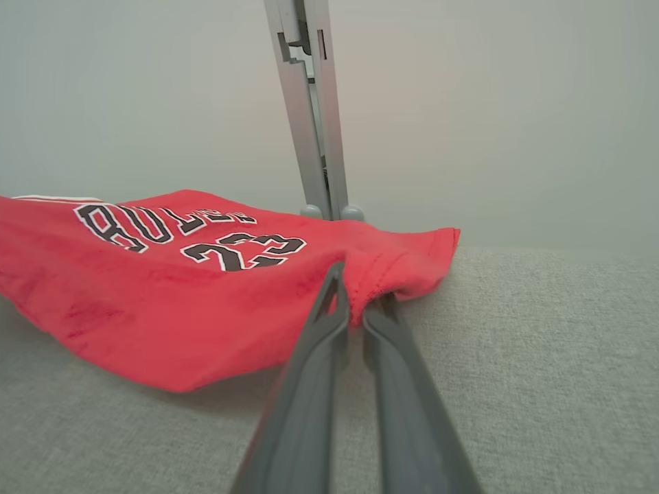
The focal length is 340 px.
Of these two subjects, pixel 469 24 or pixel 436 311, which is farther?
pixel 469 24

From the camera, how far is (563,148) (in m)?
0.445

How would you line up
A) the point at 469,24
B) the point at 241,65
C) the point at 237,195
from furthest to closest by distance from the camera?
the point at 237,195 → the point at 241,65 → the point at 469,24

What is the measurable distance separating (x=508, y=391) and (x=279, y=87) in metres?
0.480

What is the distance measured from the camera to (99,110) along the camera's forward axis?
1.950ft

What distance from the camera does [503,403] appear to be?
15.6 centimetres

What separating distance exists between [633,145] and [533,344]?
1.377ft

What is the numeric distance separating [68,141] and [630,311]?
0.863 m

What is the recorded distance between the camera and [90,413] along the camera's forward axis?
175mm

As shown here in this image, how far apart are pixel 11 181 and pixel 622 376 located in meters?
1.087

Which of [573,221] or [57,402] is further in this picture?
[573,221]

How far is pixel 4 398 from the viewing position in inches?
7.42

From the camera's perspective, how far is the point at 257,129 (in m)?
0.542

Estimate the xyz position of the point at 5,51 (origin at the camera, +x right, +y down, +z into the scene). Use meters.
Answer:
(-0.556, -0.335, 0.566)

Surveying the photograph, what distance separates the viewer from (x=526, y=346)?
18.1cm

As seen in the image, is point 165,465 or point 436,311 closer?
point 165,465

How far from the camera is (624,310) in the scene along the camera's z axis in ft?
0.643

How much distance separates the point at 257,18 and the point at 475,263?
1.394 feet

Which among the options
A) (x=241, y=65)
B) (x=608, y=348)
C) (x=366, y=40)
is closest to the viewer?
(x=608, y=348)

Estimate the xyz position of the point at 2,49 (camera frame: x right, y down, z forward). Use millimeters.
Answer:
(-563, -340, 567)

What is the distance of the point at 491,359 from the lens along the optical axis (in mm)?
176

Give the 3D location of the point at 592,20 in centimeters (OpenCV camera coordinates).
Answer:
(29.8, -25.7, 35.6)

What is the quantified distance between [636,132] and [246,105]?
0.541 meters
